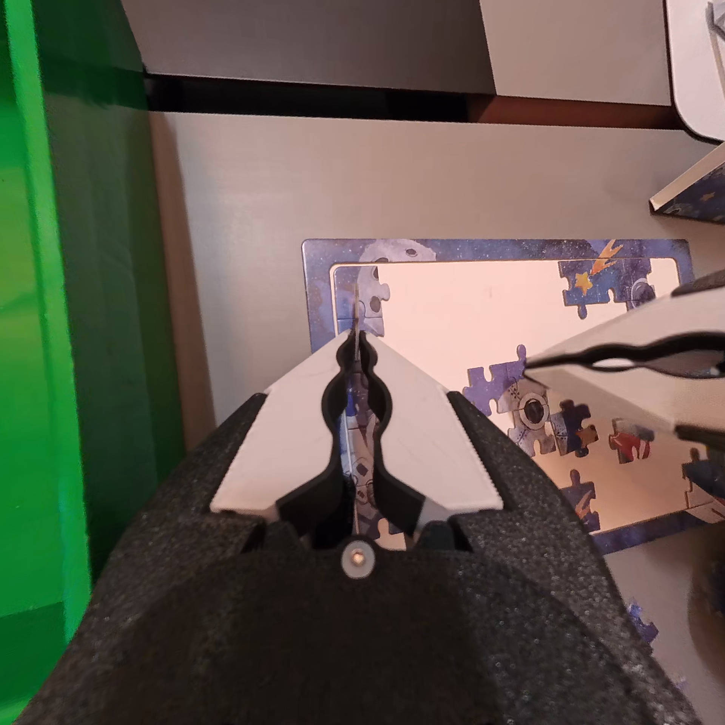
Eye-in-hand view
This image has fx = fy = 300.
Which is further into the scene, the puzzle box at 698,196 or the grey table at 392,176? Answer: puzzle box
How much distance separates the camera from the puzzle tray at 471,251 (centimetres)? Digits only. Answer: 19.7
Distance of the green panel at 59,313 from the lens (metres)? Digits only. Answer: 0.060
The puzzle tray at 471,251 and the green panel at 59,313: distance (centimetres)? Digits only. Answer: 19.9
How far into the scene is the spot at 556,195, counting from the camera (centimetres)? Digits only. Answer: 21.5
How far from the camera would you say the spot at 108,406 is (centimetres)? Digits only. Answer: 7.5
